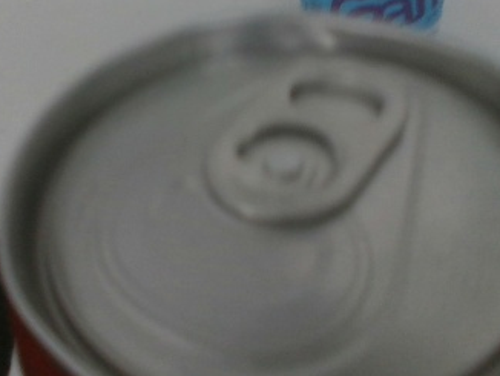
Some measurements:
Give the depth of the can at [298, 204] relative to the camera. About 9.7 inches from the camera.
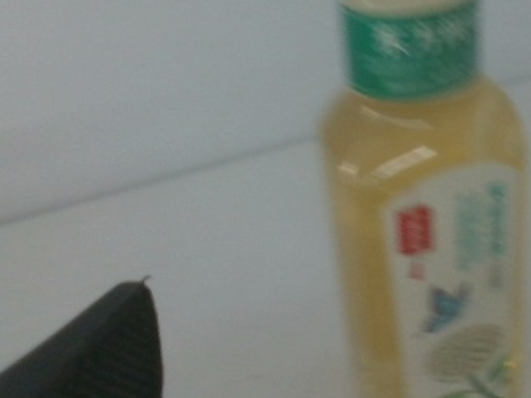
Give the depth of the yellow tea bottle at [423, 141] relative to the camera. About 7.9 inches from the camera.
